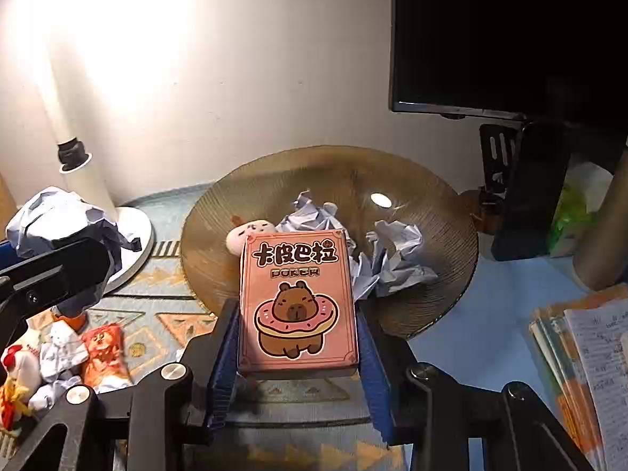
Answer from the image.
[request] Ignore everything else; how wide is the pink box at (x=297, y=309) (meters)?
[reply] 0.039 meters.
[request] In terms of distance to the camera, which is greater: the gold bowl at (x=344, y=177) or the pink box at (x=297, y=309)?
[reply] The gold bowl.
